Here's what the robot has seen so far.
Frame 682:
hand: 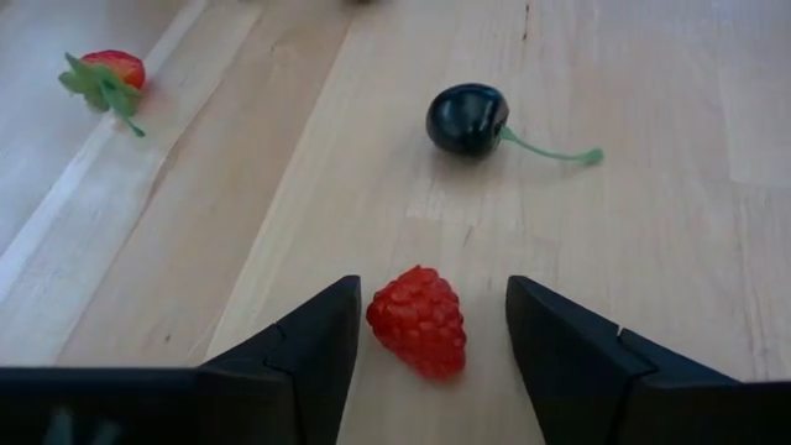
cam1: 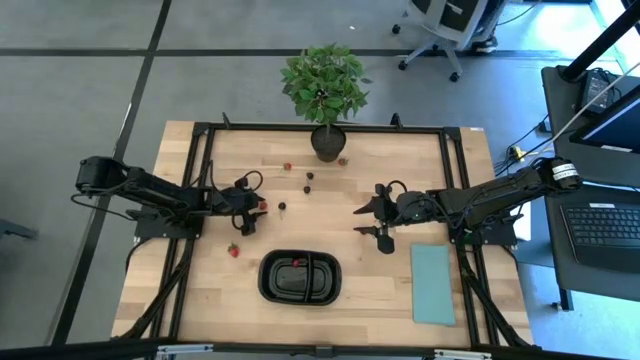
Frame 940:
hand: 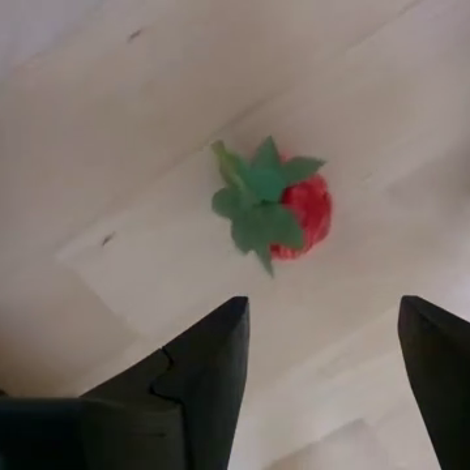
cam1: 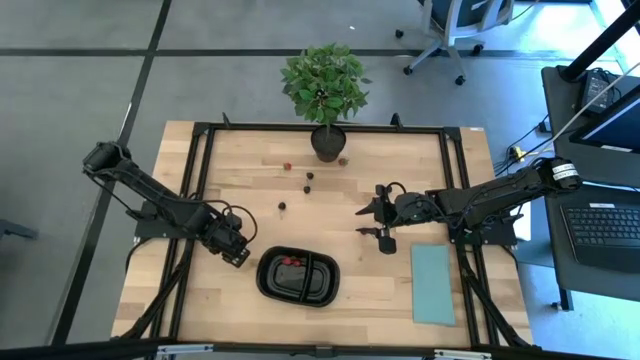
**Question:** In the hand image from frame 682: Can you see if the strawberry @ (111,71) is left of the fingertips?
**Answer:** yes

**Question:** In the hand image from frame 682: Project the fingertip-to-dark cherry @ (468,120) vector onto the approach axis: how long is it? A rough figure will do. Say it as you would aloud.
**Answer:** one inch

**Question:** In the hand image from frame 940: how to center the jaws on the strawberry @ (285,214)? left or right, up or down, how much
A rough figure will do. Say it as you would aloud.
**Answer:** zero inches to the left and one inch up

